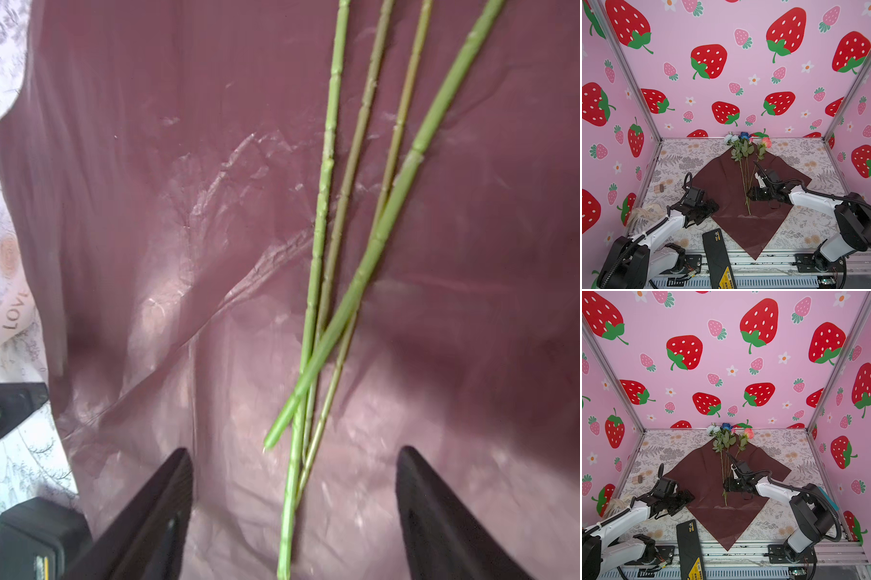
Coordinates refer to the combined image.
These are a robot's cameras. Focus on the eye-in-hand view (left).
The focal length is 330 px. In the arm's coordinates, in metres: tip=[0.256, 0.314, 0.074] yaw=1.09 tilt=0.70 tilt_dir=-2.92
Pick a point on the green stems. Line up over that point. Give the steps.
Green stems: pixel (363, 261)
Going straight down, the gripper lands at: (354, 406)
Gap right in the image ≈ 0.007 m
Gap up in the image ≈ 0.061 m
Image right, in the arm's axes = (cos(yaw), sin(yaw)) = (cos(1.09), sin(1.09)) = (0.462, 0.887)
Image up, in the arm's axes = (-sin(yaw), cos(yaw)) = (-0.887, 0.462)
Move = gap right · image right + gap up · image up = 0.007 · (0.462, 0.887) + 0.061 · (-0.887, 0.462) = (-0.051, 0.034) m
Target = tip + move = (0.256, 0.314) + (-0.051, 0.034) = (0.205, 0.348) m
Length of the move = √((-0.051)² + 0.034²) = 0.061 m
Lined up before moving (within 0.02 m)? 0.061 ≥ 0.02, so no
